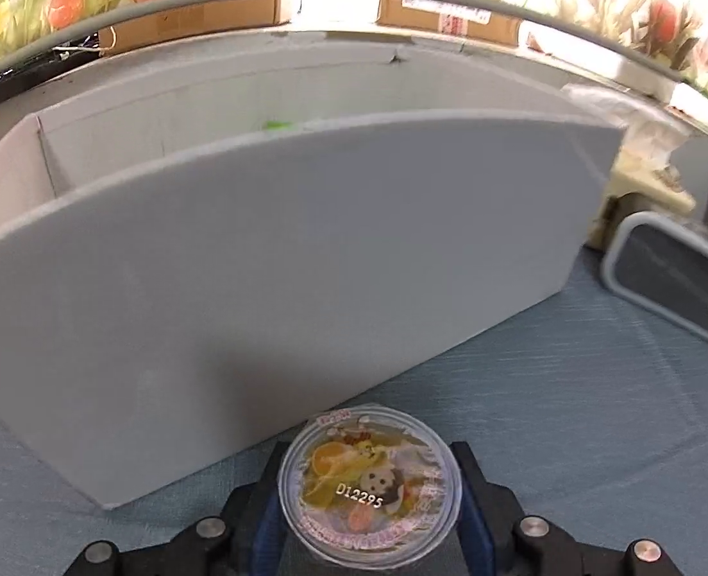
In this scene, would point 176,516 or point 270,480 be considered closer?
point 270,480

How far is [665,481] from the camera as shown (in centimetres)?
13.2

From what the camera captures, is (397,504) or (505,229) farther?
(505,229)

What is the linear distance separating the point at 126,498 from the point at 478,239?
0.569 ft

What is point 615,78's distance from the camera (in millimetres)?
405

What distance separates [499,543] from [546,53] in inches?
27.67

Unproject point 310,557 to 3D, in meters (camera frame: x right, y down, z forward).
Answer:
(-0.017, 0.094, 0.115)

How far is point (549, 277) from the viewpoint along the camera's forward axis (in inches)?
8.30

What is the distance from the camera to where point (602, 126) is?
14.7 centimetres

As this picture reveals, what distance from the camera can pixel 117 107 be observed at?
8.07 inches

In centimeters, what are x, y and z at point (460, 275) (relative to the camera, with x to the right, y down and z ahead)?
(4.3, -0.6, 15.5)

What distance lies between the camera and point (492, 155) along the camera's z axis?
12.2 centimetres

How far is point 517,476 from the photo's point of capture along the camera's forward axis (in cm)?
14.1

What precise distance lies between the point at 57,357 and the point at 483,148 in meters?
0.136

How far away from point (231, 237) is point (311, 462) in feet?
0.204

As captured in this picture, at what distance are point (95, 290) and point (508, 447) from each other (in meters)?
0.162

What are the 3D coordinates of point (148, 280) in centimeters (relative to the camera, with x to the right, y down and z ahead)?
(-4.8, -0.3, 8.3)

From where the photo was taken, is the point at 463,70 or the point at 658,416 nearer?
the point at 658,416

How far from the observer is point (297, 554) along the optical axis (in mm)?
116

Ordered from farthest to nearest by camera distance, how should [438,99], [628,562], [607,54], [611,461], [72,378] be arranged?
[607,54] → [438,99] → [611,461] → [72,378] → [628,562]

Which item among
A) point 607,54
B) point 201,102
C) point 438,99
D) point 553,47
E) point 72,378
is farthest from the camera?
point 553,47

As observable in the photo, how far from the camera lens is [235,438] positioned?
138 millimetres

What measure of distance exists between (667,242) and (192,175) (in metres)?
0.271
